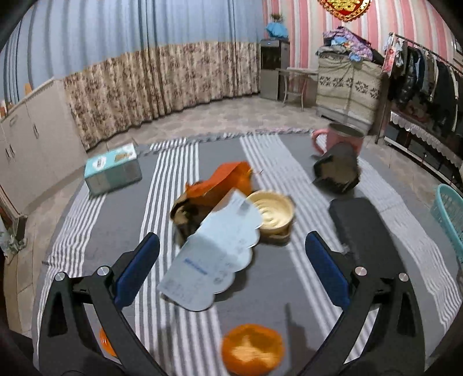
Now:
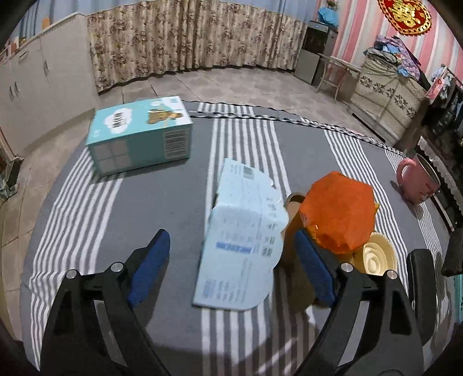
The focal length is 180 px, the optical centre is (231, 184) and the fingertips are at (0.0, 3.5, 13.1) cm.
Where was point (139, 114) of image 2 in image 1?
[110, 158]
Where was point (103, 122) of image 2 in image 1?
[92, 165]
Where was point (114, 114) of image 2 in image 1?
[97, 161]
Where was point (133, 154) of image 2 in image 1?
[110, 180]
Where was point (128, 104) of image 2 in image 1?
[105, 154]
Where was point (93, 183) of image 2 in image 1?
[89, 201]
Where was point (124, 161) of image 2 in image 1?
[105, 185]
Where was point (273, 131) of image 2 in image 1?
[196, 150]
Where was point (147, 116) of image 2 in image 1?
[114, 158]
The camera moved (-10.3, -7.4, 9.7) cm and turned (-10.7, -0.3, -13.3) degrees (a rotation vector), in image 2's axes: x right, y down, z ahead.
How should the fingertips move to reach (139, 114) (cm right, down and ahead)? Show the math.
In image 1: (110, 158)
Lens distortion: too large to triangulate
Depth ≈ 15.8 cm
Right of the camera ≈ -9.5 cm
Down from the camera ≈ -7.2 cm
Offset = (right, down, depth) − fingertips = (-9.5, -7.2, 15.8) − (0.0, 3.5, 13.1) = (-9.5, -10.7, 2.7) cm
Between the fingers? no
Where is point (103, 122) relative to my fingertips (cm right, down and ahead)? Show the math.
In image 1: (92, 165)
Lens distortion: too large to triangulate
Depth ≈ 14.2 cm
Right of the camera ≈ -13.2 cm
Down from the camera ≈ -6.3 cm
Offset = (right, down, depth) − fingertips = (-13.2, -6.3, 14.2) − (0.0, 3.5, 13.1) = (-13.2, -9.8, 1.1) cm
Between the fingers? no
